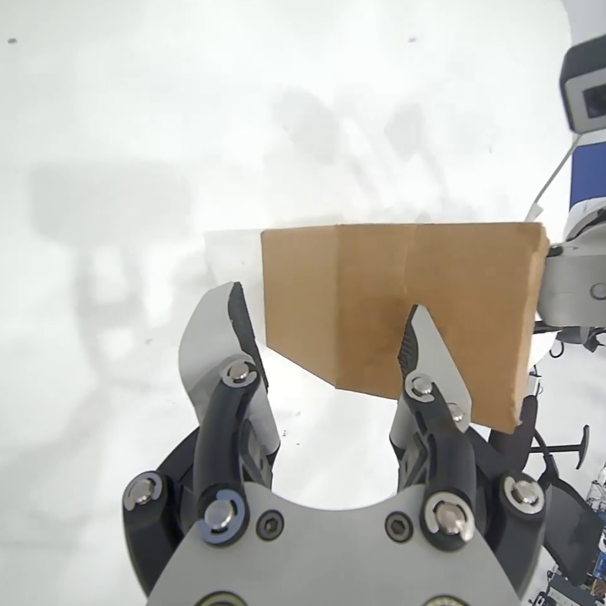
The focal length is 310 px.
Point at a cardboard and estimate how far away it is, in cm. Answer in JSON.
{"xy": [341, 289], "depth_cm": 14.4}
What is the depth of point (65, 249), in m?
0.139
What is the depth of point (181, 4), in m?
0.149
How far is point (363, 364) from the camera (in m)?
0.148
